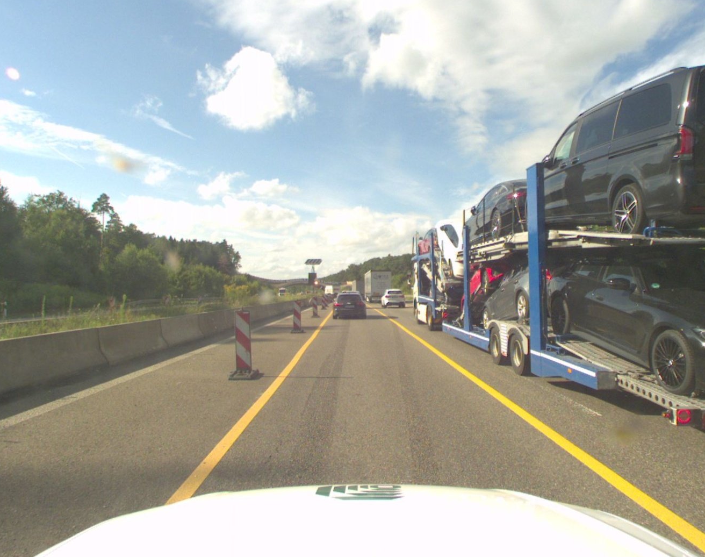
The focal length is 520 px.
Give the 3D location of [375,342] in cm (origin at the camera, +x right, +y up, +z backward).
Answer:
(71, -188, -1533)

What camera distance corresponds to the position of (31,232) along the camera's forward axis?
7423 centimetres

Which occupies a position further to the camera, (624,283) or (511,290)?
(511,290)

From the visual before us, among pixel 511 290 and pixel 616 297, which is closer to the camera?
pixel 616 297

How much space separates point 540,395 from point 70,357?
8488 millimetres

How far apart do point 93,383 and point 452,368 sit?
6.48 metres

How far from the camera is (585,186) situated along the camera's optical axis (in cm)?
771

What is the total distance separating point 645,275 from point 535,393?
7.58 feet

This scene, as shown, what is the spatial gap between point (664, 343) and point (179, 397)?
6229mm

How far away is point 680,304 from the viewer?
5.42m

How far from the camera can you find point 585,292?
24.9 ft

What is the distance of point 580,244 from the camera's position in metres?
7.13

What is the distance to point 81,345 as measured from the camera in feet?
34.2

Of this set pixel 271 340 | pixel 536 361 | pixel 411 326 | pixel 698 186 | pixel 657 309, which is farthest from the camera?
pixel 411 326

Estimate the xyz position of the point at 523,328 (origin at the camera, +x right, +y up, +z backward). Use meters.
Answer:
(2.96, -0.85, -8.99)

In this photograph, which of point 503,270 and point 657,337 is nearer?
point 657,337

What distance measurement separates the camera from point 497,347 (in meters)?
10.6

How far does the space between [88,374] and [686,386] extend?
387 inches

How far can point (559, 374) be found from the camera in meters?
7.42

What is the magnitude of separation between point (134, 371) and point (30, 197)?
78.4 meters

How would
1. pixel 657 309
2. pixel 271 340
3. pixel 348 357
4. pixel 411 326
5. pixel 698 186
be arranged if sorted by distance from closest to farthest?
1. pixel 698 186
2. pixel 657 309
3. pixel 348 357
4. pixel 271 340
5. pixel 411 326

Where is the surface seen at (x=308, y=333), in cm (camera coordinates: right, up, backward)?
(-158, -199, -1887)

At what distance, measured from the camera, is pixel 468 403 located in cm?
710
